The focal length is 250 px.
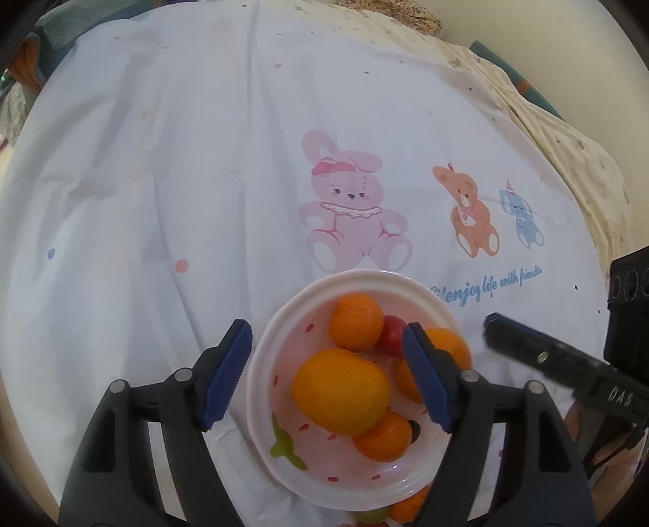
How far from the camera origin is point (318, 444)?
151mm

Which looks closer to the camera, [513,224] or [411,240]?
[411,240]

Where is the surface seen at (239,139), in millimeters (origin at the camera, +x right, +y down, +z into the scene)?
(-82, -120, 211)

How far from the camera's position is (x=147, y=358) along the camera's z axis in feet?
0.404

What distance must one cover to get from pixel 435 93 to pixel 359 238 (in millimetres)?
442

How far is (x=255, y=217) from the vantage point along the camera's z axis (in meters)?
0.195

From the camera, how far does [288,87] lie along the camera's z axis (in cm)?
25.8

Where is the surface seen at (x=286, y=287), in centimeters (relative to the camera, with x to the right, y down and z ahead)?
(-2.8, 1.8, 18.7)

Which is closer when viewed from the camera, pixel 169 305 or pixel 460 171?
pixel 169 305

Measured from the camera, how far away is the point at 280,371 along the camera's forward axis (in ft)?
0.517

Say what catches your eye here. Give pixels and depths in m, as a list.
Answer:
- red fruit (392, 334): 0.177 m
- small orange (356, 321): 0.163 m
- white bowl (283, 320): 0.162 m
- large orange (340, 391): 0.125 m

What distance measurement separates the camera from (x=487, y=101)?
0.471 meters

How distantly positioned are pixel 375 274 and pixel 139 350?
0.184 meters

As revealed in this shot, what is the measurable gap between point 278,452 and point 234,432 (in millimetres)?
32

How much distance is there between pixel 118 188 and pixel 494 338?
294 millimetres

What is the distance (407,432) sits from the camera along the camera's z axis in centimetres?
14.1

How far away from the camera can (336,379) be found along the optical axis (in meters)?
0.130

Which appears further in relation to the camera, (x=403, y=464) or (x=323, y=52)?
(x=323, y=52)
